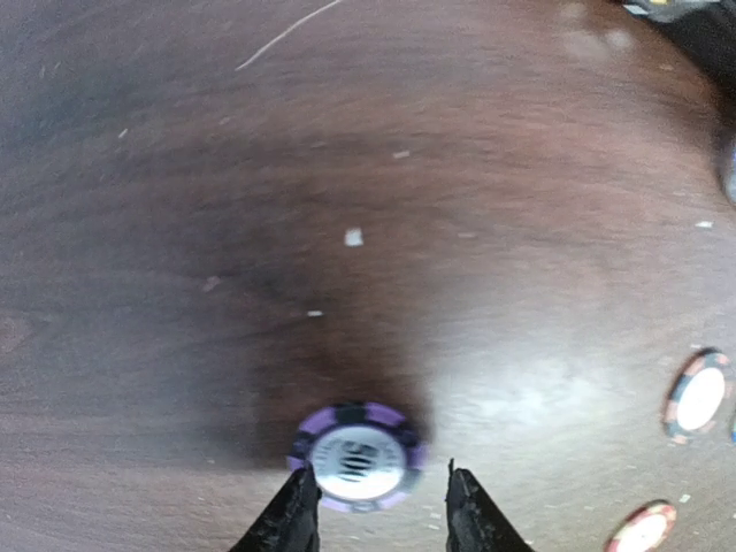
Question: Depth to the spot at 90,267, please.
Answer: 9.2 cm.

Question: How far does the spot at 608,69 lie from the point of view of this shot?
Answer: 9.1 cm.

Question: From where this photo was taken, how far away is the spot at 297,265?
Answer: 9.6 cm.

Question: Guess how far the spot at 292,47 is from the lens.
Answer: 8.5 cm.

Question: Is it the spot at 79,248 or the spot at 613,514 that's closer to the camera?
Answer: The spot at 79,248.

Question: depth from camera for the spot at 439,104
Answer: 9.1 cm.

